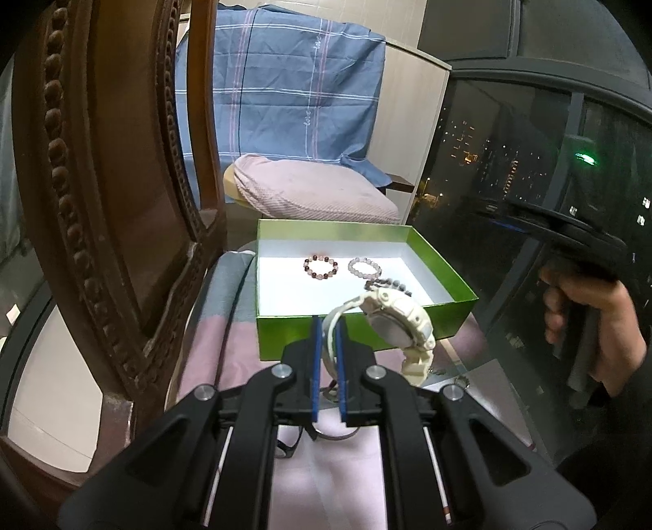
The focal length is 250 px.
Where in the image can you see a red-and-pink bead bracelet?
(320, 268)

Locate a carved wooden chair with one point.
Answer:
[82, 203]

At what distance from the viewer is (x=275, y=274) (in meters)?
0.382

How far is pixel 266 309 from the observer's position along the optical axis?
0.320 meters

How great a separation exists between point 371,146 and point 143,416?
3.994 ft

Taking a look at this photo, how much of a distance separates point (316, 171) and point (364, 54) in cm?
68.5

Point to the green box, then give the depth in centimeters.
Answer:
(285,330), 22.9 centimeters

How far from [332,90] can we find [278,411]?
1121mm

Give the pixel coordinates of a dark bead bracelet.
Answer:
(393,284)

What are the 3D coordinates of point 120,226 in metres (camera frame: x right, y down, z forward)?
(-0.127, -0.020, 0.116)

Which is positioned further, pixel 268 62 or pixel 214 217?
pixel 268 62

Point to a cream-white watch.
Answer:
(397, 326)

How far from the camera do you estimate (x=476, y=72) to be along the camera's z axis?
0.739 meters

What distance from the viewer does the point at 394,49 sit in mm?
814

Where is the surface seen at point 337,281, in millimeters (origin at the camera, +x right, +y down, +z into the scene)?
(19, 34, 394)

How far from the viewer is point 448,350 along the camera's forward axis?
301 millimetres

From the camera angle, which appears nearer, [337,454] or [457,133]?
[337,454]

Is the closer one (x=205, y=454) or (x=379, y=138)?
(x=205, y=454)

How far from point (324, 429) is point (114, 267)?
0.218m

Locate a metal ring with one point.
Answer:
(334,434)

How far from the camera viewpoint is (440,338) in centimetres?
31.3

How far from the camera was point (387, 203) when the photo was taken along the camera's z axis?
543 millimetres

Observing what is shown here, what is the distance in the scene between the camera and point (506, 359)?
0.676 meters
